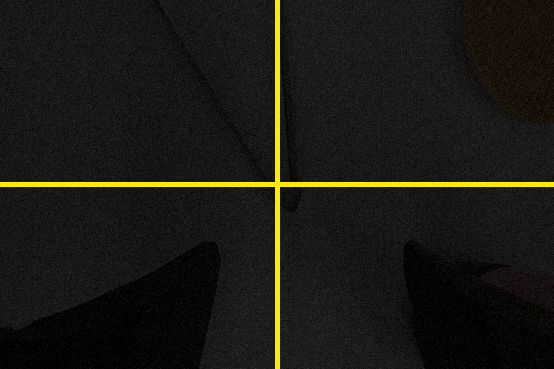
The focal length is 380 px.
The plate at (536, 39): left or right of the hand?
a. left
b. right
b
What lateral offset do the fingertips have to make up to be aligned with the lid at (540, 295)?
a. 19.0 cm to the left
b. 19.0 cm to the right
b
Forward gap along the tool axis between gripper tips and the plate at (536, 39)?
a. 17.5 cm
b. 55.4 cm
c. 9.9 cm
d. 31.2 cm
d
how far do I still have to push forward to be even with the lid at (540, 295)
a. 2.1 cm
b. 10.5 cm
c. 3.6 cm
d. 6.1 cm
d
